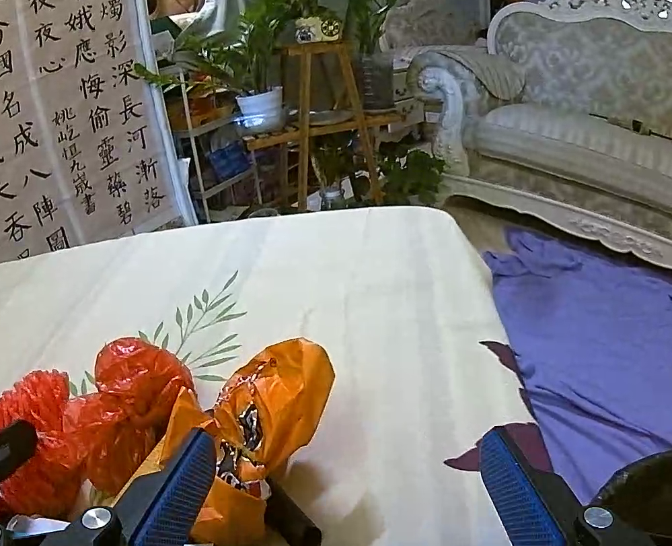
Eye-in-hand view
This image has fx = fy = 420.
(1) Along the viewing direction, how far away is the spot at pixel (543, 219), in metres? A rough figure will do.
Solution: approx. 1.47 m
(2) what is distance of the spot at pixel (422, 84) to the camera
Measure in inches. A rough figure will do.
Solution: approx. 62 in
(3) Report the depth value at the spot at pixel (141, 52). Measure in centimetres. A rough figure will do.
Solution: approx. 95 cm
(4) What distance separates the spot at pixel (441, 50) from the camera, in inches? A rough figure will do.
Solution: approx. 58 in
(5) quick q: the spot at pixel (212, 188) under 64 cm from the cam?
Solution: no
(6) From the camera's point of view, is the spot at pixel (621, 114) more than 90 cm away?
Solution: yes
